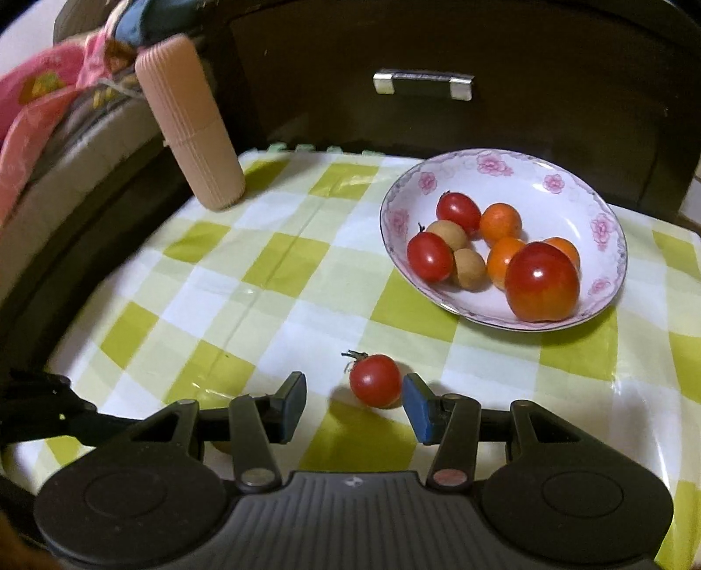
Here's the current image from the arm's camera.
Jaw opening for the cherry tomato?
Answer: 2.7 cm
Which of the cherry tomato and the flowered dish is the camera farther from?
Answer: the flowered dish
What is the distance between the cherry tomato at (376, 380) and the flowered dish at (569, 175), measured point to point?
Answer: 22.8 cm
